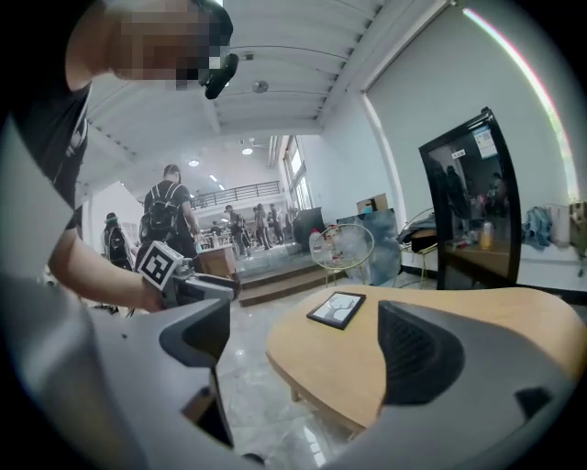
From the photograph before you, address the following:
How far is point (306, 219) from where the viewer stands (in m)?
2.75

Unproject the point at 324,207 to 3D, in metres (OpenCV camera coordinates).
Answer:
(0.618, -0.650, 3.321)

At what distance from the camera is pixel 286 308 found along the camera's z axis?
134.0 centimetres

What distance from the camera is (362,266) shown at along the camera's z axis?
1423 millimetres

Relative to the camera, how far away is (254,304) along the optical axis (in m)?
1.54

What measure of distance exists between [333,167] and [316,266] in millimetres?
1912

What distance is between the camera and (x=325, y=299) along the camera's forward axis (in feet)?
1.88

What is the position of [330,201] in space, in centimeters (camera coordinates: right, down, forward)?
(69.2, -70.2, 294.2)

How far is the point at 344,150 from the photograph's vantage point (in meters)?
2.06

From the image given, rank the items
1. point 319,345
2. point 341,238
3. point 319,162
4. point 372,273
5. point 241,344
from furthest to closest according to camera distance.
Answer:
point 319,162, point 341,238, point 372,273, point 241,344, point 319,345

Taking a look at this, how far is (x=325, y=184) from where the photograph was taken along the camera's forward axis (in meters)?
3.00

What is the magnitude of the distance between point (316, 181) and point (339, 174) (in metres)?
1.08

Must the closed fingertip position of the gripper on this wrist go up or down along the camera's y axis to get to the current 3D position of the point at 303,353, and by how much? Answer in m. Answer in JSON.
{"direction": "down", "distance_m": 0.274}

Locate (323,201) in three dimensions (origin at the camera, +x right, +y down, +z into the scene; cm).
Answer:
(59.1, -78.1, 329.0)

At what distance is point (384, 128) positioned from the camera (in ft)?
4.57

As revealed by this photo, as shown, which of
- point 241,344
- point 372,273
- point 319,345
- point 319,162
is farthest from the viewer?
point 319,162

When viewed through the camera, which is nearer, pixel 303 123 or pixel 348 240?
pixel 348 240

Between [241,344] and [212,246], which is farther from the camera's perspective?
[212,246]

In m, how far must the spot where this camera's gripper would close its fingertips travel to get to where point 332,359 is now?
0.32

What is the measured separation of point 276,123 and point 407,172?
236.0cm

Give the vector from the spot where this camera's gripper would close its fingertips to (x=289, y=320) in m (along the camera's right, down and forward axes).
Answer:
(-0.030, 0.278, 0.364)

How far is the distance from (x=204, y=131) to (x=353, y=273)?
3.34 meters

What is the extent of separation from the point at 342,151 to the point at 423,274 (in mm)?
2165

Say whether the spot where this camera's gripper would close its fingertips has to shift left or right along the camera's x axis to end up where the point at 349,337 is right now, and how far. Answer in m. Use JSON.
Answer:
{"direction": "right", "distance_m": 0.153}

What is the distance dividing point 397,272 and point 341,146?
6.992 feet

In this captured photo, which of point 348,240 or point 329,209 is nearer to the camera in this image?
point 348,240

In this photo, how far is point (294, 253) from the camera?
285.7 cm
